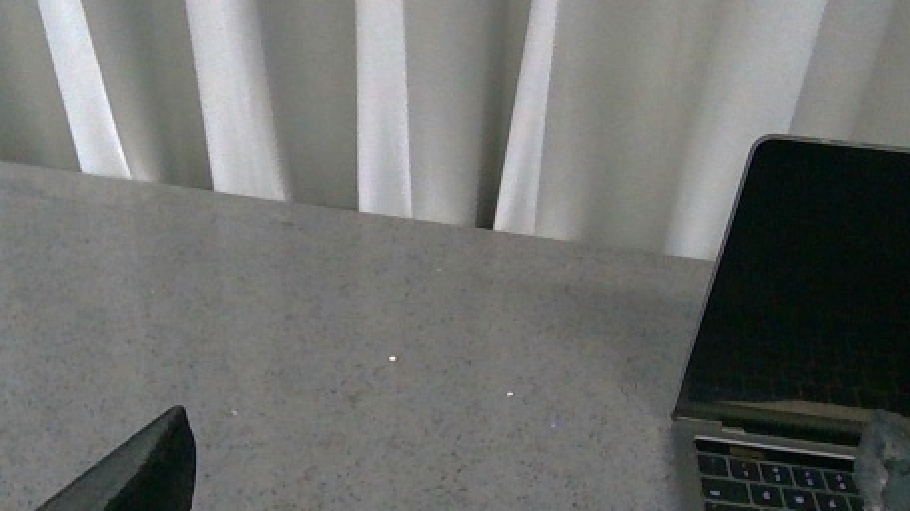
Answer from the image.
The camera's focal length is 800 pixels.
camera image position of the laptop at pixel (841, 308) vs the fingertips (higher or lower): higher
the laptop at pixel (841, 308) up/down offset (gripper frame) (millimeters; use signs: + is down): 166
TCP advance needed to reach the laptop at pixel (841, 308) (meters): 0.291
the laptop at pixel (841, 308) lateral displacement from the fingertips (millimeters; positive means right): 210
